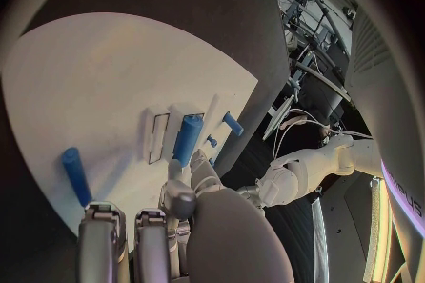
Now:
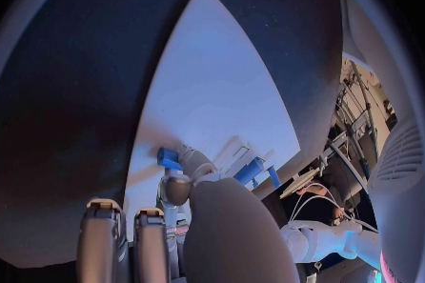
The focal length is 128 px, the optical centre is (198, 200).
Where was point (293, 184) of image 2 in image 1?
[273, 120]
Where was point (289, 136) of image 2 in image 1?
[231, 71]
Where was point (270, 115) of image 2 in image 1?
[180, 60]
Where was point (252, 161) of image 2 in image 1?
[183, 124]
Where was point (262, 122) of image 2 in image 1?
[174, 73]
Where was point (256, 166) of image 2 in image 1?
[190, 127]
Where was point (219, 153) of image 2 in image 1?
[140, 139]
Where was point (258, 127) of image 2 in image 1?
[173, 82]
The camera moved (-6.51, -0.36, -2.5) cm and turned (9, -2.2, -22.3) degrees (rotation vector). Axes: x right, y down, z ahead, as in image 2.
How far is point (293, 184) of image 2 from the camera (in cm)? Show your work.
In image 1: (273, 120)
Lens distortion: too large to triangulate
Depth: about 143.7 cm
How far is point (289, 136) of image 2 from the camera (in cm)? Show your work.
In image 1: (231, 71)
Lens distortion: too large to triangulate
Depth: about 20.1 cm
